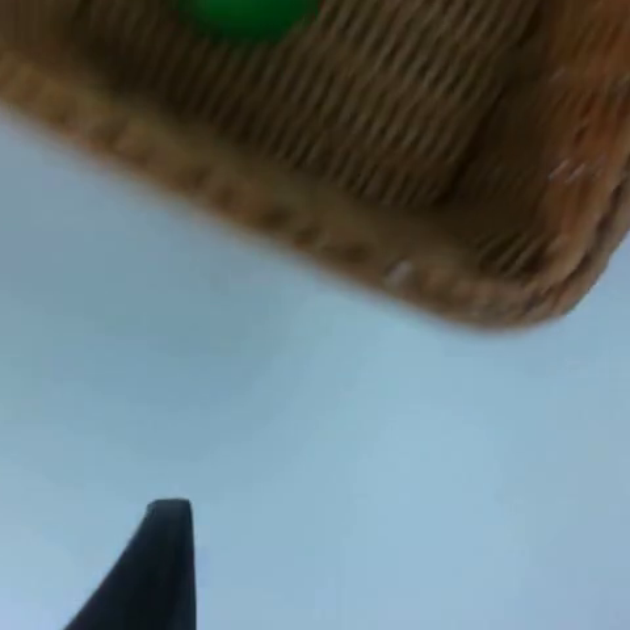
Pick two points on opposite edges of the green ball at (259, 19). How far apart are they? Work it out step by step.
True span ≈ 3.5 cm
Endpoints: (193, 19), (305, 19)
Span in pixels = 305 - 193 = 112 px
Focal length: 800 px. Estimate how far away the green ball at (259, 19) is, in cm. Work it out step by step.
Depth = focal length * true span / span in pixels = 800 * 3.5 / 112 = 25.0 cm
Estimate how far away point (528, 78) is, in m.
0.256
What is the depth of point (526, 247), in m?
0.219
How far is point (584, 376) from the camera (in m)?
0.289
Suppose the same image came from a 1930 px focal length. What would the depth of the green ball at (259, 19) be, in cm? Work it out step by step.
Depth = focal length * true span / span in pixels = 1930 * 3.5 / 112 = 60.3 cm
